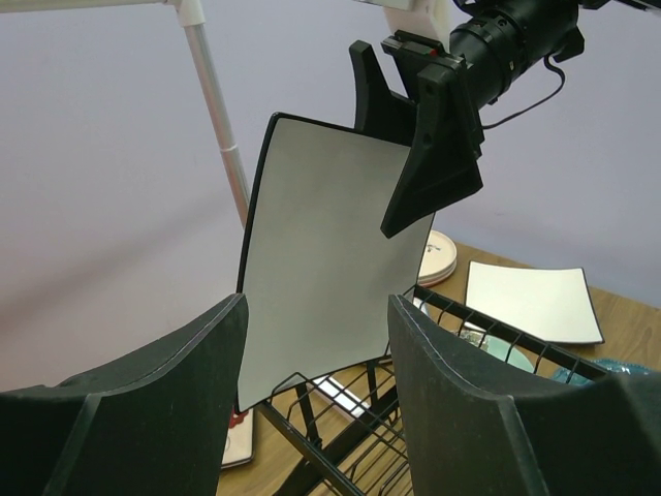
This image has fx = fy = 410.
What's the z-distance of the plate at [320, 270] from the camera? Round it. 33 cm, roughly.
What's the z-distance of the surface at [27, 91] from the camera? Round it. 50 cm, roughly.
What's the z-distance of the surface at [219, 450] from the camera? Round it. 11 cm, roughly.
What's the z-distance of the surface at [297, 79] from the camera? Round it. 75 cm, roughly.
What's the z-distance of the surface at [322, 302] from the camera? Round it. 34 cm, roughly.
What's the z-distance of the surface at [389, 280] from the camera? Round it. 39 cm, roughly.
